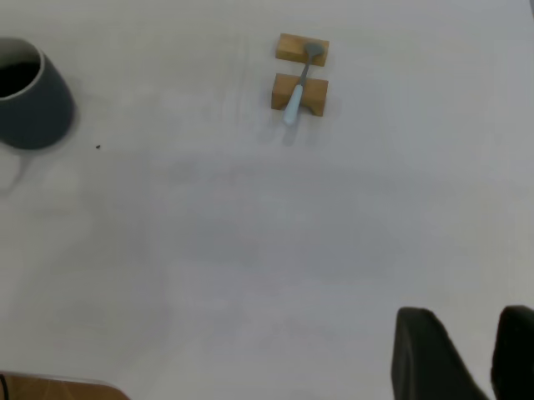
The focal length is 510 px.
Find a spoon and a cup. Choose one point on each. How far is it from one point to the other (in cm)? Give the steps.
Spoon: at (294, 103), depth ~ 57.1 cm
Cup: at (33, 109), depth ~ 51.6 cm
Difference in the image plane ~ 26.7 cm
Depth difference = 57.1 - 51.6 = 5.5 cm
Total distance = sqrt(difference in the image plane**2 + depth difference**2) = sqrt(26.7**2 + 5.5**2) = 27.3 cm
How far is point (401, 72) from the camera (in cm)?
64.3
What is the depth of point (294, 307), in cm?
48.8
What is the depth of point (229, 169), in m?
0.563
